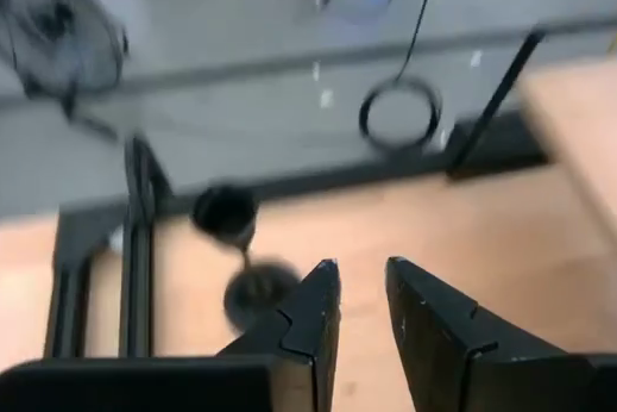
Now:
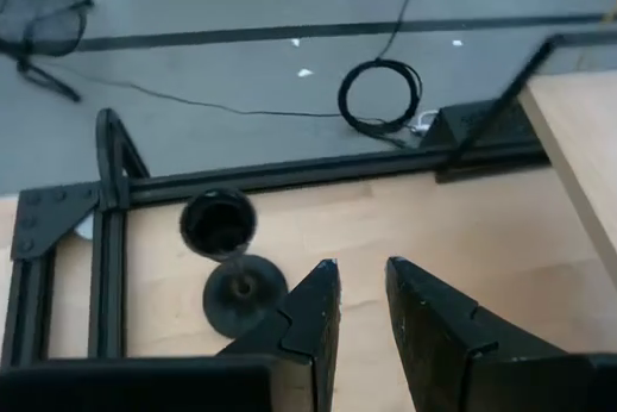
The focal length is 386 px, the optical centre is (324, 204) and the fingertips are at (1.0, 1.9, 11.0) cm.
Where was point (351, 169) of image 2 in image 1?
[364, 174]
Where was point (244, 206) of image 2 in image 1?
[247, 198]
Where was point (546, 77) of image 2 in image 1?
[540, 69]
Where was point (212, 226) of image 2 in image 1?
[220, 220]
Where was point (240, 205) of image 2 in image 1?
[244, 197]
